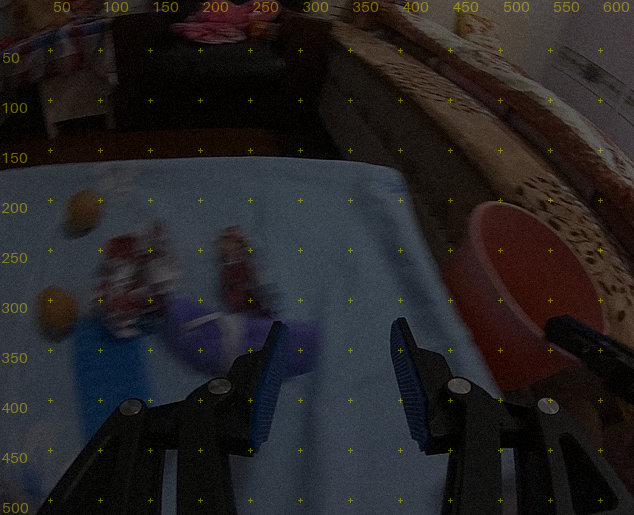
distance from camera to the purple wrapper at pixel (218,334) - 17.5 centimeters
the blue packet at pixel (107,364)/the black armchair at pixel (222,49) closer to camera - the blue packet
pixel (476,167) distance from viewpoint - 50.6 centimeters
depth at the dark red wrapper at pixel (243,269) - 21.2 centimeters
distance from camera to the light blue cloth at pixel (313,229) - 27.8 centimeters
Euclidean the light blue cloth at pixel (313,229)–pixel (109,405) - 21.8 centimeters
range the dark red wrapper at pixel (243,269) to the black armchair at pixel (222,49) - 119.1 centimeters
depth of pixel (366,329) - 22.6 centimeters
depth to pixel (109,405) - 14.0 centimeters
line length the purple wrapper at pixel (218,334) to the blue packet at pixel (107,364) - 8.1 centimeters
